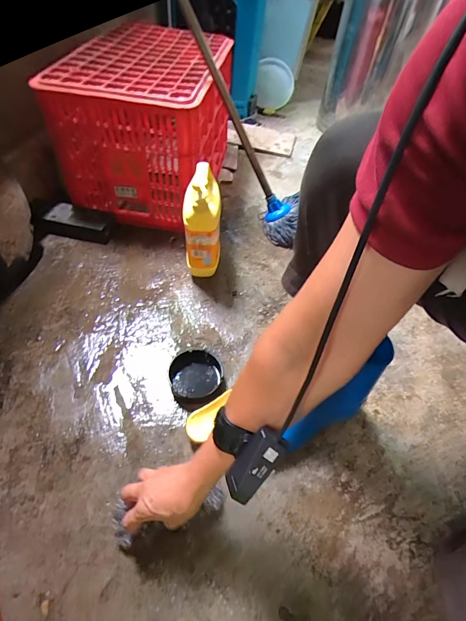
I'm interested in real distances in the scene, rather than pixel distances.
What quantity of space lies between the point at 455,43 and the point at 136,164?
74.2 centimetres

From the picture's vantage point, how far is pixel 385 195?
19.2 cm

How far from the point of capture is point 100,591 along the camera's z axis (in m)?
0.43

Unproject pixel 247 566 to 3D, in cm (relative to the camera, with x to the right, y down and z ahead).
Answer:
(2.0, 35.8, 45.6)

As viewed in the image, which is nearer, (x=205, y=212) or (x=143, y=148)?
(x=205, y=212)

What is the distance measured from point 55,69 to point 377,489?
1.04m

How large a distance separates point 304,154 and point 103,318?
3.601 ft

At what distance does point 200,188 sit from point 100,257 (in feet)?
1.20

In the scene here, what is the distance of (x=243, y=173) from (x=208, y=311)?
660mm

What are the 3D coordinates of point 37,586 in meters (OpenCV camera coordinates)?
(-0.258, 0.365, 0.432)

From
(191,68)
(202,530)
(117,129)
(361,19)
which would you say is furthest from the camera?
(361,19)

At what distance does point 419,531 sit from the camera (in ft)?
1.62

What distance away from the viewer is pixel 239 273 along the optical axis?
83.1 centimetres

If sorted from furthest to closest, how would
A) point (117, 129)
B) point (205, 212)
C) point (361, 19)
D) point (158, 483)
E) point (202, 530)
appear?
point (361, 19), point (117, 129), point (205, 212), point (202, 530), point (158, 483)

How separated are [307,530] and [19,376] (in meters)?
0.56

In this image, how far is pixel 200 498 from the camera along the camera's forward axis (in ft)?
1.26

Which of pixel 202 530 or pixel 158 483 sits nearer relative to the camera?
pixel 158 483

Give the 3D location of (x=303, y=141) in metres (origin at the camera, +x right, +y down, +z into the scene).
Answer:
(0.324, -0.775, 1.494)

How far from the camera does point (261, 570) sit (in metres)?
0.45

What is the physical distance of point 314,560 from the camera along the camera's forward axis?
1.520 feet

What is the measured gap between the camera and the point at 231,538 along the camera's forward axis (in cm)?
47.4

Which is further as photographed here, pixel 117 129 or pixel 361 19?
pixel 361 19

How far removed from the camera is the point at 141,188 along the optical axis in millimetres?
846
